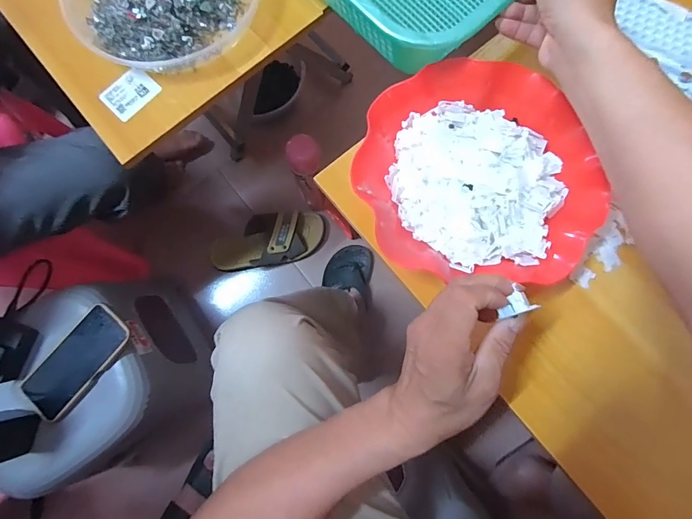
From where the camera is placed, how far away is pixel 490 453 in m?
0.863

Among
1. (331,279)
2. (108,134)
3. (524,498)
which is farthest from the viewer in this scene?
(331,279)

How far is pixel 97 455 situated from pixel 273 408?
38.1 cm

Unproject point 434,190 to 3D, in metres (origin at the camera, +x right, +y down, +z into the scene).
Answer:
(0.089, -0.070, 0.385)

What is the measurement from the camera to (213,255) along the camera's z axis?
3.155 ft

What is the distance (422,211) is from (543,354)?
183 mm

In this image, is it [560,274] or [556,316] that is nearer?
[560,274]

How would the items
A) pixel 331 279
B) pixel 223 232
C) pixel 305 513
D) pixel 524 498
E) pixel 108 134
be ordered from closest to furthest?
pixel 305 513 → pixel 108 134 → pixel 524 498 → pixel 331 279 → pixel 223 232

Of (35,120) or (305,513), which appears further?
(35,120)

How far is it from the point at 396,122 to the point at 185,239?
2.377 feet

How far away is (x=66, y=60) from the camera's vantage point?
0.480 metres

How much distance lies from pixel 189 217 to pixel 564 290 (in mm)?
837

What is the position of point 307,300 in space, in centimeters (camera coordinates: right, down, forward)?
(-5.4, 5.5, 55.9)

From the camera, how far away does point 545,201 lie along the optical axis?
378 mm

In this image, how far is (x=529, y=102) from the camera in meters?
0.383

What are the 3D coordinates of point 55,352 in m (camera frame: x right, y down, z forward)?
(-0.434, 0.136, 0.601)

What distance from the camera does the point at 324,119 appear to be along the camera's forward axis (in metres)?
0.995

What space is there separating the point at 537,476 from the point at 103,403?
0.720 metres

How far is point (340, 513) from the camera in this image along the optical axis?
0.420 m

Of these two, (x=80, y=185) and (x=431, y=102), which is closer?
(x=431, y=102)

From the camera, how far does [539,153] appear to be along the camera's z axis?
0.389m

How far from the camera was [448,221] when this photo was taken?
379 mm

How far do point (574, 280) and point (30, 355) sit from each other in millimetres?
744
